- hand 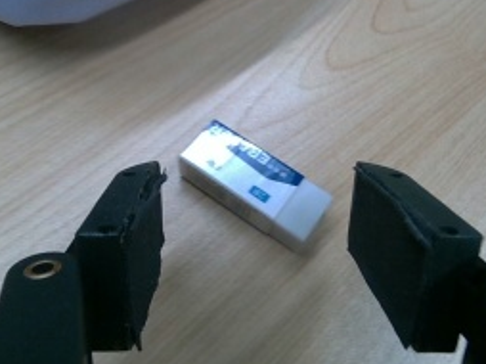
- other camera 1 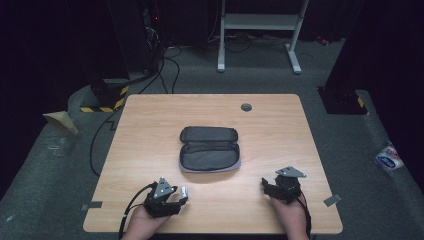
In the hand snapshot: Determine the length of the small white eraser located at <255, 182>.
4.2 centimeters
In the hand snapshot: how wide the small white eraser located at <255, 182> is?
1.9 centimeters
